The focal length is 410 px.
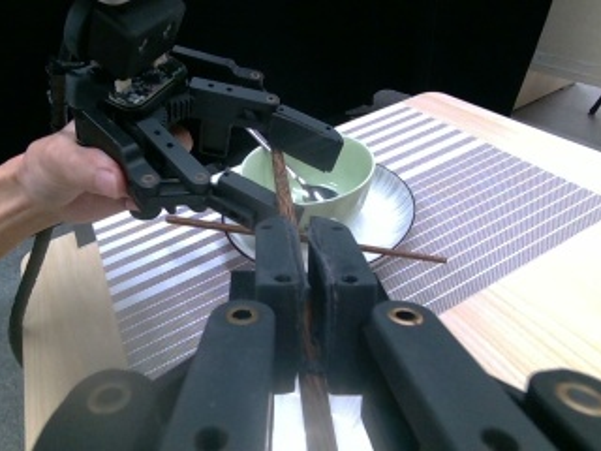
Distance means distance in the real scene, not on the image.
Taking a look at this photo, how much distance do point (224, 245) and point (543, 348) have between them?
0.276m

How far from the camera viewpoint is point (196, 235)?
1.383ft

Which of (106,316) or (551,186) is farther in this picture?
(551,186)

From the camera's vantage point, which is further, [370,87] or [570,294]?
[370,87]

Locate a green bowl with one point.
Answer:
[340, 170]

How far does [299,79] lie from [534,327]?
1344 millimetres

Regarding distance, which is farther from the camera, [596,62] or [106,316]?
[596,62]

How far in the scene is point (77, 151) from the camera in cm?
18.9

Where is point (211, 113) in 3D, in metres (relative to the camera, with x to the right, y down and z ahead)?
(-0.050, -0.063, 0.224)

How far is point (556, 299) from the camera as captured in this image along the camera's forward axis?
12.93 inches

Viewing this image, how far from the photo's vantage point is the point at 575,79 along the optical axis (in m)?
1.531

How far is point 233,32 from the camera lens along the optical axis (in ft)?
4.086

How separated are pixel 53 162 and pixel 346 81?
156.6cm

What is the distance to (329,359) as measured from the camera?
8.0 centimetres

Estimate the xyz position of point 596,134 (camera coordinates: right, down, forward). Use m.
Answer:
(1.142, -0.354, 1.688)

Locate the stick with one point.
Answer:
(280, 188)

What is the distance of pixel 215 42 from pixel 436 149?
37.80 inches

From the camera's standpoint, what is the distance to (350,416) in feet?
0.815

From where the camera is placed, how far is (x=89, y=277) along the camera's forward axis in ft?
1.283
